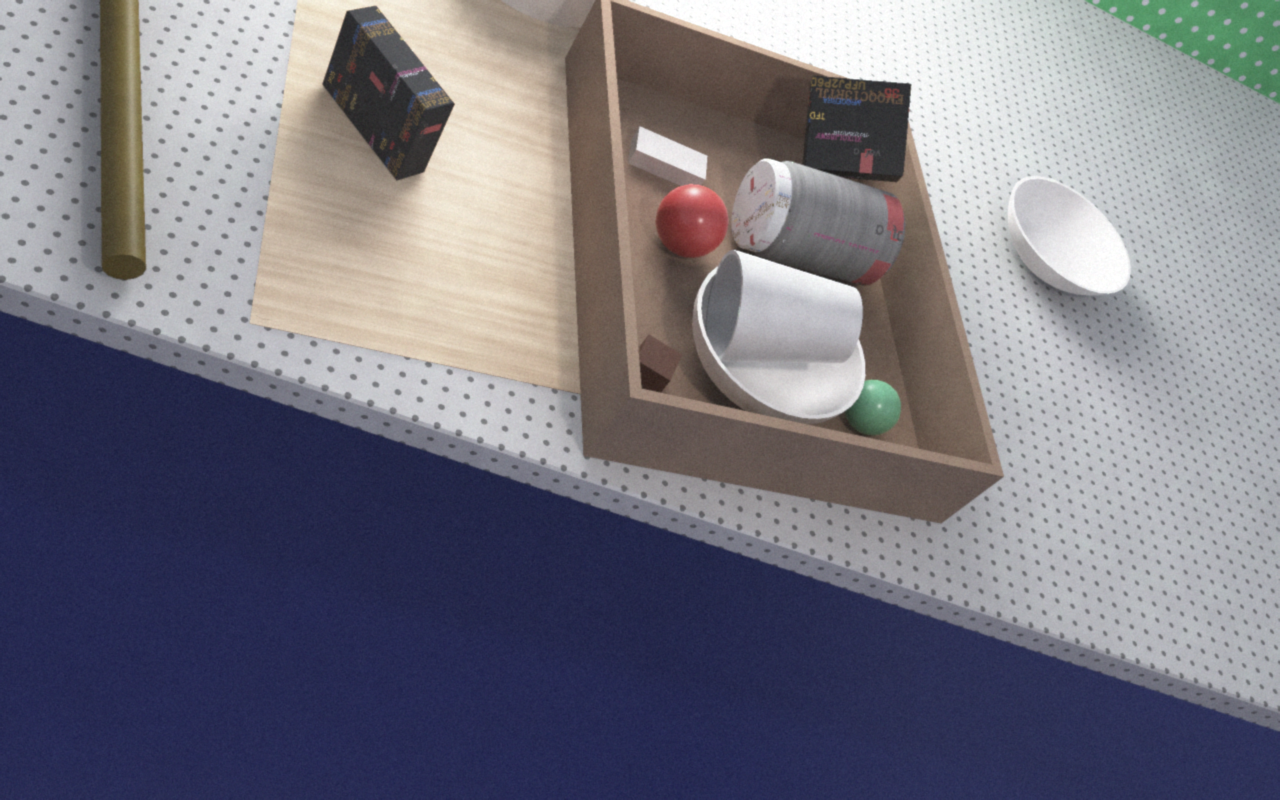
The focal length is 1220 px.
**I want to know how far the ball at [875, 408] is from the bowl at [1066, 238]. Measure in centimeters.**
about 43.7 cm

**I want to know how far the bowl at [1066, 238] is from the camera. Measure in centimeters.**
about 123.5 cm

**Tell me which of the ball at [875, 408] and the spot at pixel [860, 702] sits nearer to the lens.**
the ball at [875, 408]

